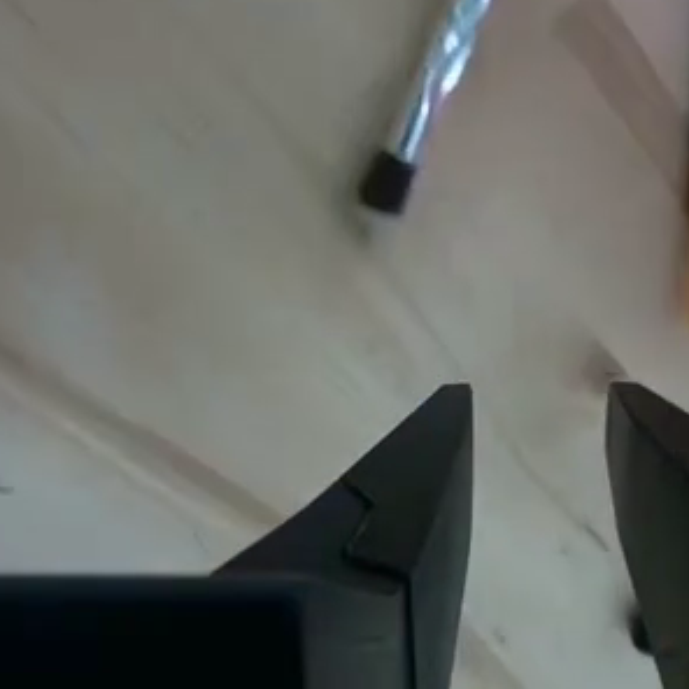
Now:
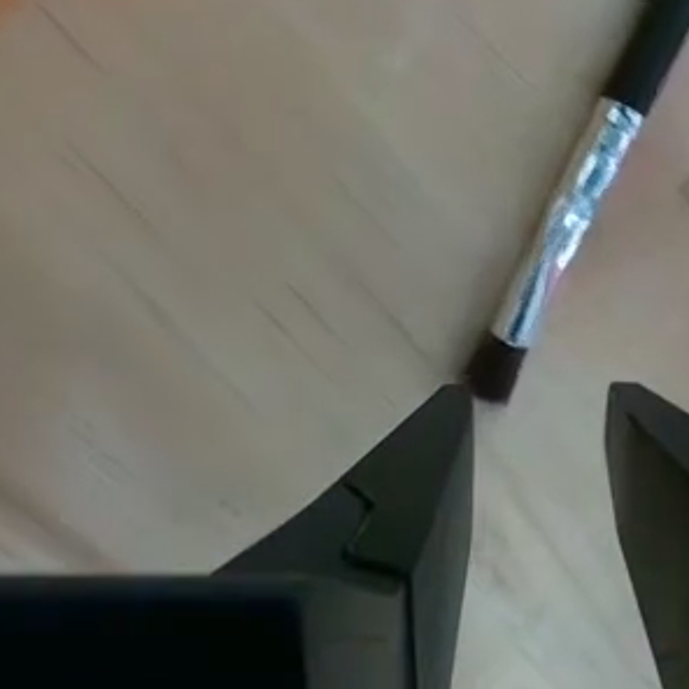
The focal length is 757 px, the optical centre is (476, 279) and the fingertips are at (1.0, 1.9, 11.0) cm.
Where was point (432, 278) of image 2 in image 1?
[327, 95]
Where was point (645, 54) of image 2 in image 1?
out of view
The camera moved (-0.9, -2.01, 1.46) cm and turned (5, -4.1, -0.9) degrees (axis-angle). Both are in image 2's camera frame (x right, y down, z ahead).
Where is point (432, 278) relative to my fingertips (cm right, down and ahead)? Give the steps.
Same point in image 1: (327, 95)
Lens distortion: small
Without the rotation = (327, 95) rotated by (-5, 4.1, 0.9) degrees = (387, 164)
Parallax in y = 164 - 278 = -114 px
Pixels from centre = 164 - 279 = -115 px
Depth = (focal length * move down - pixels from centre * move ahead) / parallax = (757 * (-2.01) - (-115) * 1.46) / (-114) = (-1521.57 - (-167.9)) / (-114) = -1353.67 / (-114) = 11.9 cm
Right of the camera = (x - centre x) * depth / focal length = (432 - 476) * 11.9 / 757 = -0.7 cm
Down from the camera = (y - centre y) * depth / focal length = (278 - 279) * 11.9 / 757 = 0.0 cm
Offset = (right, down, depth) - fingertips = (-0.7, 0.0, 11.9) - (1.0, 1.9, 11.0) = (-1.7, -1.9, 0.9) cm
Between the fingers? maybe
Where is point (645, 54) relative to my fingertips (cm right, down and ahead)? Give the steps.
Same point in image 1: out of view, so can't triangulate
Depth by eye: about 11.6 cm
Right of the camera = (x - centre x) * depth / focal length = (645 - 476) * 11.6 / 757 = 2.6 cm
Down from the camera = (y - centre y) * depth / focal length = (54 - 279) * 11.6 / 757 = -3.4 cm
Offset = (right, down, depth) - fingertips = (2.6, -3.4, 11.6) - (1.0, 1.9, 11.0) = (1.6, -5.3, 0.6) cm
Between the fingers? no
